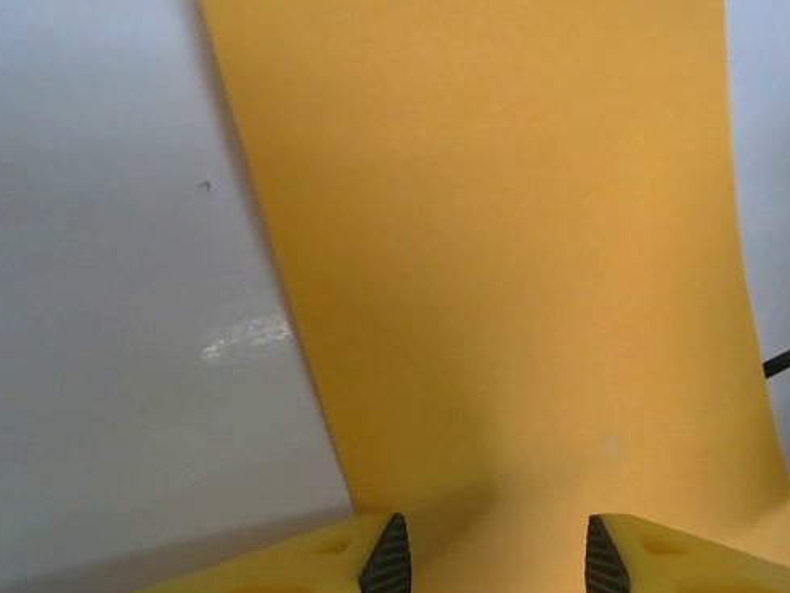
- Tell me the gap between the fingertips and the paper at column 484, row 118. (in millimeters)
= 66
